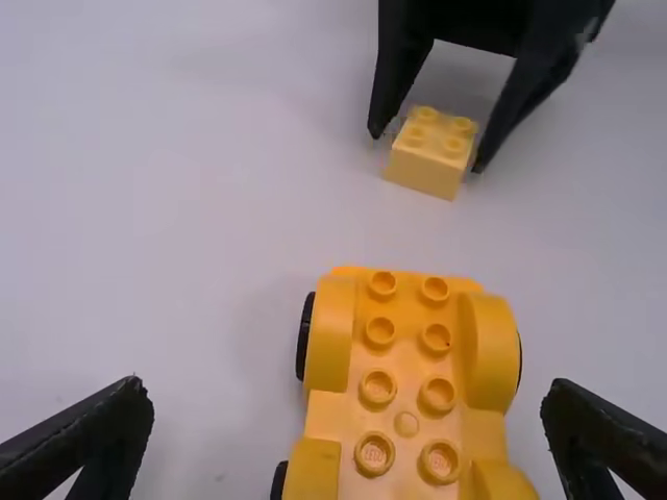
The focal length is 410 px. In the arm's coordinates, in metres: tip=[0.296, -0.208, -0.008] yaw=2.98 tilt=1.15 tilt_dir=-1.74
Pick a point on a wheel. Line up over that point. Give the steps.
Wheel: at (304, 327)
Spot straight below the gripper: (344, 415)
Error right in the image ~ -0.011 m
Error up in the image ~ 0.023 m
Image right, in the arm's axes = (cos(yaw), sin(yaw)) = (cos(2.98), sin(2.98)) = (-0.987, 0.161)
Image up, in the arm's axes = (-sin(yaw), cos(yaw)) = (-0.161, -0.987)
Move = error right * image right + error up * image up = -0.011 * (-0.987, 0.161) + 0.023 * (-0.161, -0.987) = (0.007, -0.024) m
Goal = tip + move = (0.296, -0.208) + (0.007, -0.024) = (0.303, -0.232) m
Length of the move = sqrt(0.007**2 + (-0.024)**2) = 0.025 m
Lined up to begin with (within 0.02 m)? 0.025 >= 0.02, so no
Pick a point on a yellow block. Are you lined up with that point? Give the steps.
Yellow block: at (431, 150)
Spot straight below the gripper: (344, 415)
Error right in the image ~ 0.038 m
Error up in the image ~ 0.109 m
Image right, in the arm's axes = (cos(yaw), sin(yaw)) = (cos(2.98), sin(2.98)) = (-0.987, 0.161)
Image up, in the arm's axes = (-sin(yaw), cos(yaw)) = (-0.161, -0.987)
Move = error right * image right + error up * image up = 0.038 * (-0.987, 0.161) + 0.109 * (-0.161, -0.987) = (-0.055, -0.101) m
Goal = tip + move = (0.296, -0.208) + (-0.055, -0.101) = (0.241, -0.309) m
Length of the move = sqrt((-0.055)**2 + (-0.101)**2) = 0.115 m
Lined up (within 0.02 m)? 0.115 >= 0.02, so no
